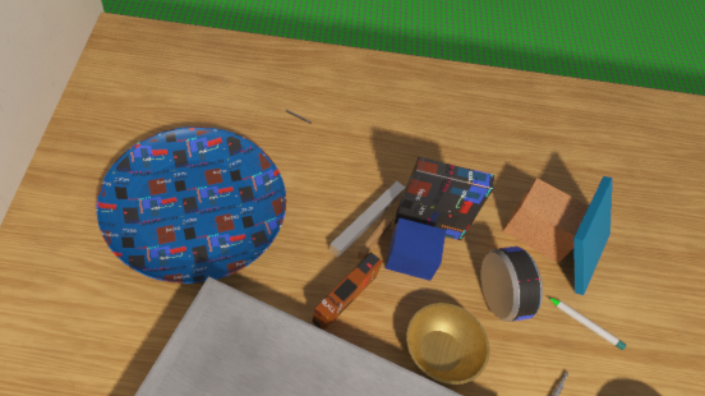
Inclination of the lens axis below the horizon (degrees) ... 55 deg
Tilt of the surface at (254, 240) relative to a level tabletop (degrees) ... 24 deg
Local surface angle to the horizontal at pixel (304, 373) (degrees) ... 0 deg
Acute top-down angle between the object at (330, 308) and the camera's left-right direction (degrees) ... 50 deg
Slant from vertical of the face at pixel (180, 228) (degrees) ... 90 deg
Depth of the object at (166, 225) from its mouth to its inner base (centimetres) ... 2.1 centimetres
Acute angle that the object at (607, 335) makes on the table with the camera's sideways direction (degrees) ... 36 deg
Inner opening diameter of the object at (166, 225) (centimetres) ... 23.0 centimetres
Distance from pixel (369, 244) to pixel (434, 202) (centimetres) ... 9.5 centimetres
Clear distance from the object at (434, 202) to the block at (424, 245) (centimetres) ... 2.0 centimetres
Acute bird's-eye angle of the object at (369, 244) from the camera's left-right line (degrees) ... 56 deg
